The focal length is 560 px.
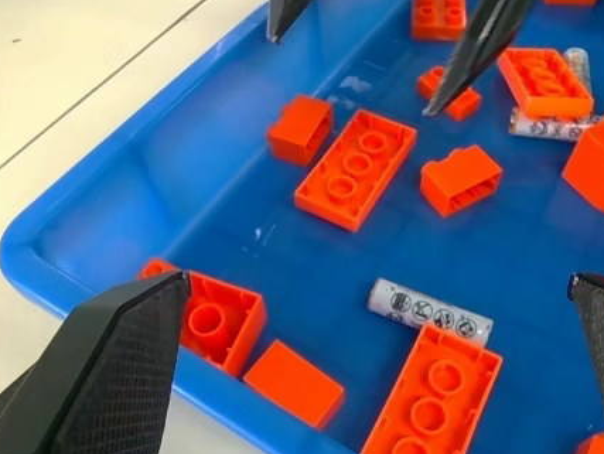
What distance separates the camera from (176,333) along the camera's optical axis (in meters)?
0.098

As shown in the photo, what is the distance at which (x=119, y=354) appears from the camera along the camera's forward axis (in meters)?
0.072

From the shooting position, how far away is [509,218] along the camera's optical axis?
23.7 cm

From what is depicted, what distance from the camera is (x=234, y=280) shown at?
0.223m

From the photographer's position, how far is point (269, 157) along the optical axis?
26.3 cm

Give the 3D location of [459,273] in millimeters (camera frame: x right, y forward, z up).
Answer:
(63, 221, -19)

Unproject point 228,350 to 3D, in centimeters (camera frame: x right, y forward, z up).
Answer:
(-2.5, 19.0, -4.2)

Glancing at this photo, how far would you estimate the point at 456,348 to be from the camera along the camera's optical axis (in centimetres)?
18.8

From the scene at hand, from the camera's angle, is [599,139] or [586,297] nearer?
[586,297]

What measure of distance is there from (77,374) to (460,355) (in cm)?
14.9

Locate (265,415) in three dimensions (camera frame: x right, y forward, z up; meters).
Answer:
(-0.009, 0.136, -0.046)

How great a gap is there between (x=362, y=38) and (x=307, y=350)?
0.187m

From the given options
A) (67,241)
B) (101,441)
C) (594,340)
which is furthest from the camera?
(67,241)

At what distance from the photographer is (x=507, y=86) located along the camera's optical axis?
0.946 feet

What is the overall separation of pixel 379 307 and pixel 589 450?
8.3cm

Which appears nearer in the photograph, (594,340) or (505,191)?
(594,340)

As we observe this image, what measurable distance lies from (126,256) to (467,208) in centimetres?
14.2

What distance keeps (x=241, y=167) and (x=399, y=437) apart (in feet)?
0.454

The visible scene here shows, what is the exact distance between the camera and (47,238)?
17.7 cm

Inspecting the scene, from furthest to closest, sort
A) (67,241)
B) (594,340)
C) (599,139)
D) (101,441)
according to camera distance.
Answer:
1. (599,139)
2. (67,241)
3. (594,340)
4. (101,441)

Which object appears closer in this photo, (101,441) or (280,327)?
(101,441)

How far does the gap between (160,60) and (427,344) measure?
0.752ft

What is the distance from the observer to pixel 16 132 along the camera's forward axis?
294 millimetres
